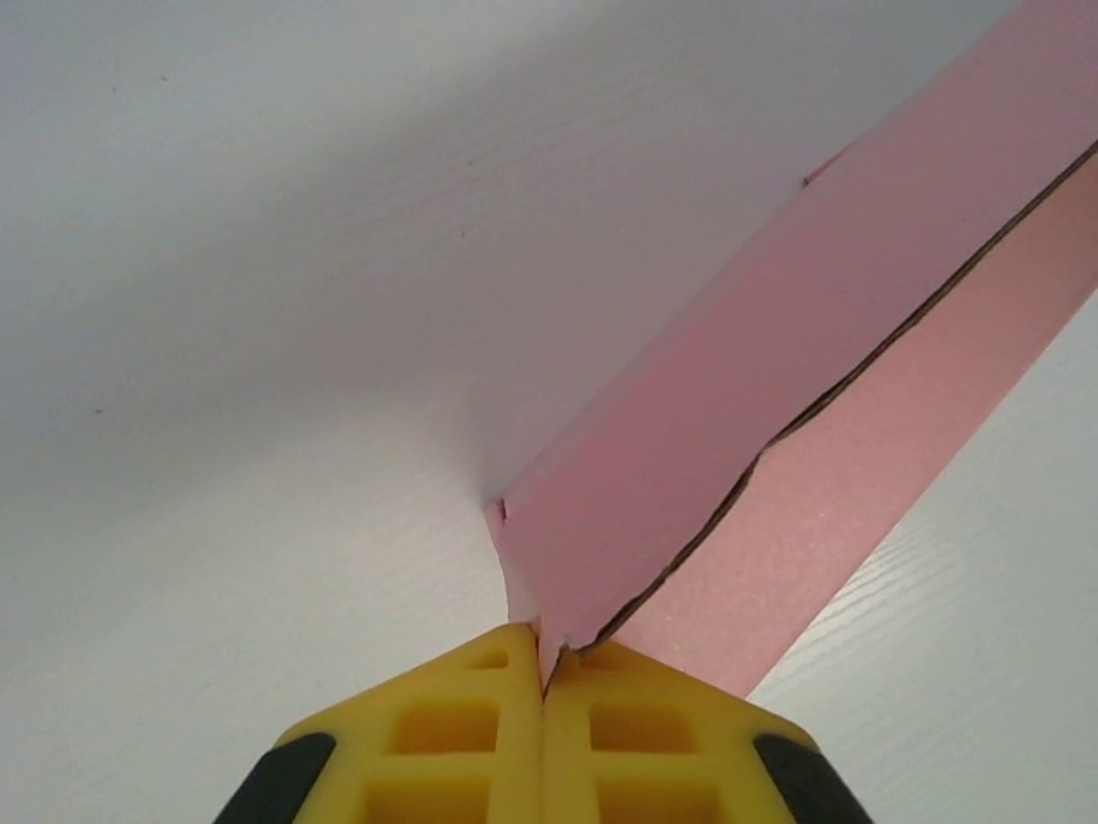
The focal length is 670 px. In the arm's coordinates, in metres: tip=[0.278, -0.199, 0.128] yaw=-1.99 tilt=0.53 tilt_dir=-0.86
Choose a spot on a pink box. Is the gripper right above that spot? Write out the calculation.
Pink box: pixel (963, 325)
Going straight down, the gripper lands at: (467, 534)
Gap right in the image ≈ 0.172 m
Gap up in the image ≈ 0.067 m
Image right, in the arm's axes = (cos(yaw), sin(yaw)) = (cos(-1.99), sin(-1.99)) = (-0.407, -0.913)
Image up, in the arm's axes = (-sin(yaw), cos(yaw)) = (0.913, -0.407)
Move = gap right × image right + gap up × image up = 0.172 × (-0.407, -0.913) + 0.067 × (0.913, -0.407) = (-0.009, -0.184) m
Goal = tip + move = (0.278, -0.199) + (-0.009, -0.184) = (0.269, -0.383) m
Distance to move = √((-0.009)² + (-0.184)²) = 0.184 m
Lined up (within 0.02 m)? 0.184 ≥ 0.02, so no
